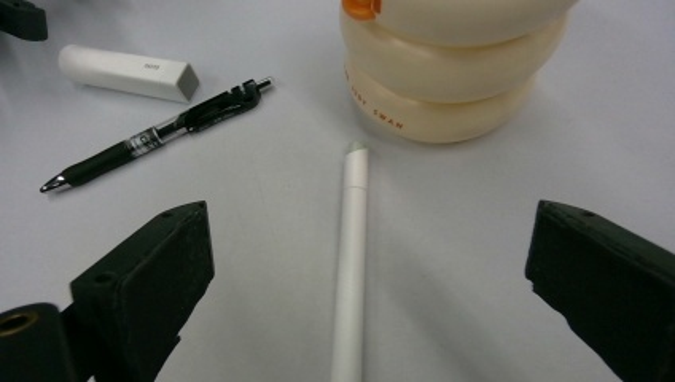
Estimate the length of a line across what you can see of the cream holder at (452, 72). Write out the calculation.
Real size ≈ 8.9 cm
Edges: (346, 71), (537, 71)
Apparent size = 537 - 346 = 191 px
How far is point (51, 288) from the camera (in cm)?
17.7
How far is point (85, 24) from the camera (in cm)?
27.2
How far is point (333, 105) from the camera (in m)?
0.209
